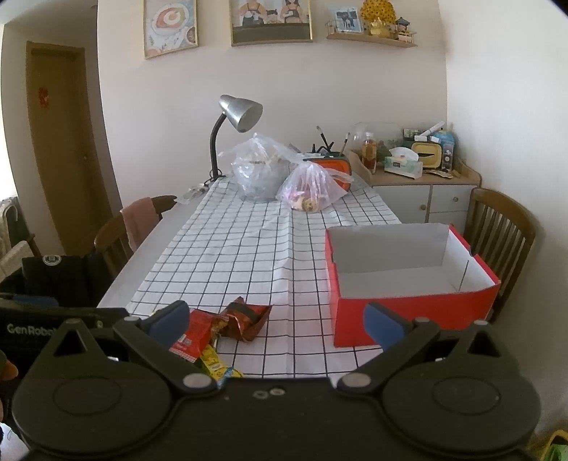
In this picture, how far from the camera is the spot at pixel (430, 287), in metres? 0.48 metres
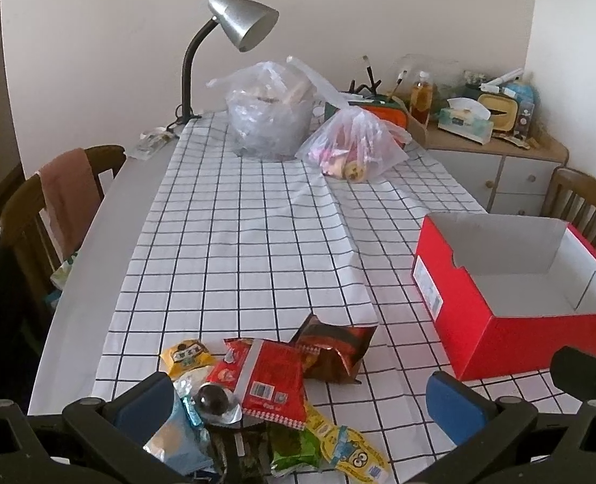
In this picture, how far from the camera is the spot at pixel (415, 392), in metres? 0.40 metres
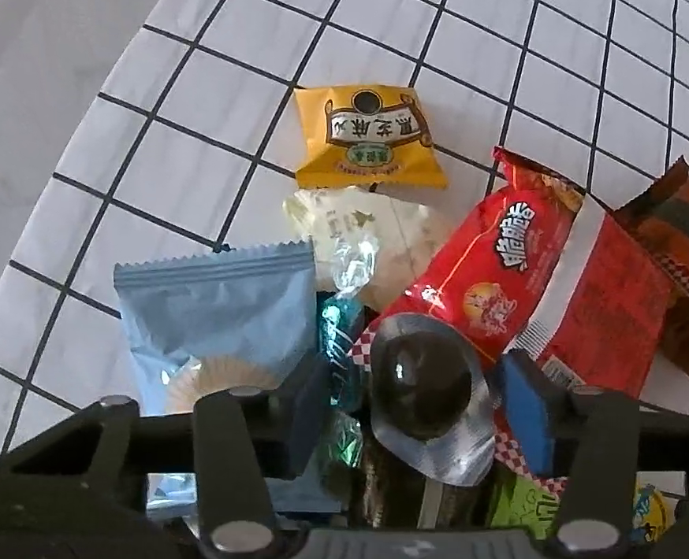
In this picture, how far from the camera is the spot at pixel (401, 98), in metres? 0.22 metres
